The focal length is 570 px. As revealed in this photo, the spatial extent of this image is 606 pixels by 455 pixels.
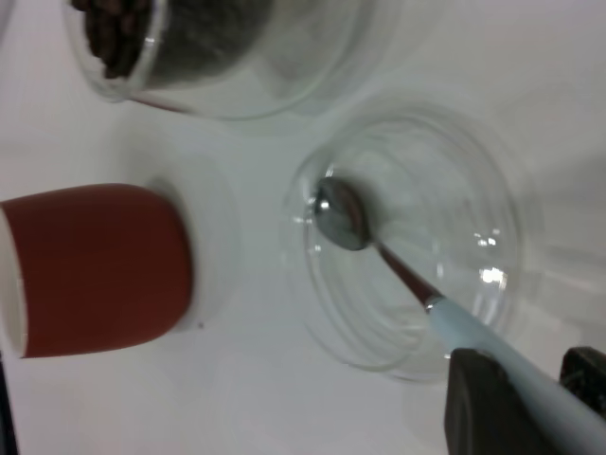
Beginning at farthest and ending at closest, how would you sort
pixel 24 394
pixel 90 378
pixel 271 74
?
pixel 24 394, pixel 90 378, pixel 271 74

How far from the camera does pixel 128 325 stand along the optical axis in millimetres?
309

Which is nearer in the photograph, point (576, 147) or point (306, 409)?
point (576, 147)

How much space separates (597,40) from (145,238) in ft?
0.759

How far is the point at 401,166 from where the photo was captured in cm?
18.8

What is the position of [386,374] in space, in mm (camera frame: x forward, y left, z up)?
(207, -32, -51)

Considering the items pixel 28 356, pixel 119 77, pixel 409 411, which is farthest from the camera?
pixel 28 356

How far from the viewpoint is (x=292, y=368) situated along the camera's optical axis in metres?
0.253

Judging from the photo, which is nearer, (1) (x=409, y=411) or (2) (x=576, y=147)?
(2) (x=576, y=147)

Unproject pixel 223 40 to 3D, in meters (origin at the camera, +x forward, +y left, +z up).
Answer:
(0.181, 0.023, 0.060)

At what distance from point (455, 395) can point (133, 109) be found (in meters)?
0.286

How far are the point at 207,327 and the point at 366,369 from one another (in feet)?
0.411

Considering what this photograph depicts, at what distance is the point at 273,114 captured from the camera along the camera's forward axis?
9.43 inches

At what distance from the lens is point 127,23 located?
0.576 feet

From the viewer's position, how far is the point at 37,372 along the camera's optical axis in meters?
0.644

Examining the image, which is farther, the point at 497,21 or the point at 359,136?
the point at 359,136

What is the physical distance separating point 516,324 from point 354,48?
0.105 m

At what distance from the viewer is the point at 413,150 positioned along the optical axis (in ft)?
0.603

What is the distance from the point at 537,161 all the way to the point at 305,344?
0.417 ft

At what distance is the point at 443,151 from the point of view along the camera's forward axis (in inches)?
6.88

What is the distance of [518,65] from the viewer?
15.3cm

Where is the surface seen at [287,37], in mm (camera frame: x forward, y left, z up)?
(222, 4, 75)

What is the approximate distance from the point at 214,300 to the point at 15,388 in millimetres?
584
